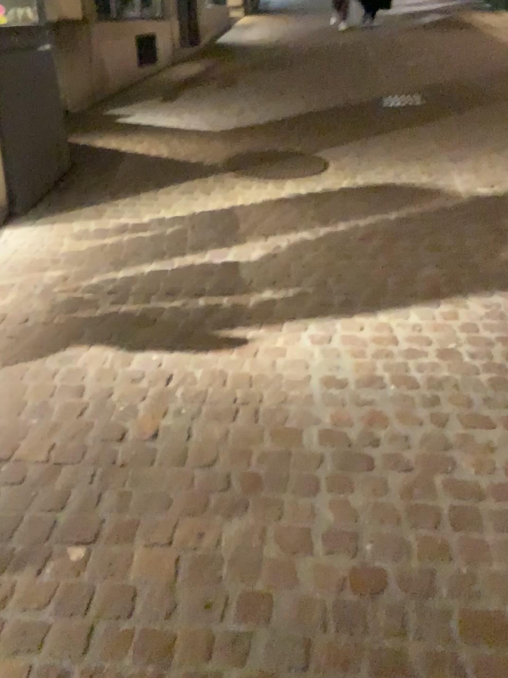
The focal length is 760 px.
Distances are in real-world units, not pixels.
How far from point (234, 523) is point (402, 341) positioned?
3.82 feet

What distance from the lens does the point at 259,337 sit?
9.45 ft

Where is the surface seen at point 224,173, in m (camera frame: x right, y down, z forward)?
(-0.19, -1.05, 4.83)

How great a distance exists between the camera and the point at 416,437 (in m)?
2.31

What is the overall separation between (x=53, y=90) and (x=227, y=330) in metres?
2.50

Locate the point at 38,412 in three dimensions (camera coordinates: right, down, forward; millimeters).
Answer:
(-690, 235, 2427)

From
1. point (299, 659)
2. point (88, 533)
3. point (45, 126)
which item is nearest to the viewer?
point (299, 659)

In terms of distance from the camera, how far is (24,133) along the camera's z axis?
168 inches

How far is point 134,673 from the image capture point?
1.56m

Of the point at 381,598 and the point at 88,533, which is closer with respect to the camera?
the point at 381,598

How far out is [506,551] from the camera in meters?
1.86

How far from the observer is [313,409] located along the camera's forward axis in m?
2.45

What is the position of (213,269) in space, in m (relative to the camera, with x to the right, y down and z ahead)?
(-0.19, -0.32, 3.48)

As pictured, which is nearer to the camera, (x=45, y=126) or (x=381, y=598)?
(x=381, y=598)

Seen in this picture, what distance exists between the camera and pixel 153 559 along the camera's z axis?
6.08 feet

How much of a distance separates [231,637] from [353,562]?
36 cm

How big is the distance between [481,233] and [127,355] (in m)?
2.01

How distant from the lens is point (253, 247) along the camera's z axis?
12.2ft

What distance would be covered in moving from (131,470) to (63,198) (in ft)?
8.73

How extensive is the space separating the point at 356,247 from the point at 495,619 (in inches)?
89.4

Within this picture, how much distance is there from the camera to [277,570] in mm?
1823

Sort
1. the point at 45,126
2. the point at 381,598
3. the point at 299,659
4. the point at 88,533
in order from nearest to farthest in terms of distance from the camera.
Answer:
the point at 299,659 → the point at 381,598 → the point at 88,533 → the point at 45,126
